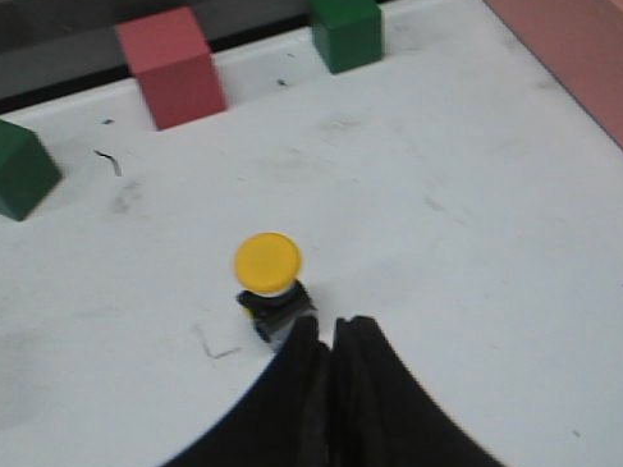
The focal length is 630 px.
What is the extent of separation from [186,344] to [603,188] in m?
0.308

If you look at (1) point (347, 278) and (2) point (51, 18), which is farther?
(2) point (51, 18)

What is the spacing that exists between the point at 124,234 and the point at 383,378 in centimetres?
38.8

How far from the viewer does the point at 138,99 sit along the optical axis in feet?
1.739

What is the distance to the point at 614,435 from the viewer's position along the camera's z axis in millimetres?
346

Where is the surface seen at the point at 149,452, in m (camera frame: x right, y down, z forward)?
(-0.091, 0.123, 0.362)

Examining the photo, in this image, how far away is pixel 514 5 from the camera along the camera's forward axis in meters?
0.520

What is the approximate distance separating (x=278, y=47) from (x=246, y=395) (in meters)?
0.505

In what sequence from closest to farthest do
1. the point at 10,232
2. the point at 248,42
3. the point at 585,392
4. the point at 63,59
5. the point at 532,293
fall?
the point at 585,392
the point at 532,293
the point at 10,232
the point at 63,59
the point at 248,42

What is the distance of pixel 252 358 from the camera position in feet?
1.280

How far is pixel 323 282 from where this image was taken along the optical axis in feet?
1.369

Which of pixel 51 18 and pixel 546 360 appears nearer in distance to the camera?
pixel 546 360

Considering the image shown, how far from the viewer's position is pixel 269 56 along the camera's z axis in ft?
1.800

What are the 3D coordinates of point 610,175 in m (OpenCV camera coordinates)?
(0.217, -0.042, 0.448)

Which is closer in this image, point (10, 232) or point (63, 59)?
point (10, 232)

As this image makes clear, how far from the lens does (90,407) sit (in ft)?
1.249

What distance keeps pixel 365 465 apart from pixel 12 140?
1.422 ft

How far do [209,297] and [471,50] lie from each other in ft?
1.019

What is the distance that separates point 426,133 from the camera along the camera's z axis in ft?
1.597

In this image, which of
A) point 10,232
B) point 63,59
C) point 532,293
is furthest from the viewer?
point 63,59

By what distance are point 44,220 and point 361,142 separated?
0.240m

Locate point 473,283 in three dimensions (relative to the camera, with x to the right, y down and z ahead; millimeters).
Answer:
(107, 33, 408)

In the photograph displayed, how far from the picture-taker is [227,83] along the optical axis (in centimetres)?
53.4
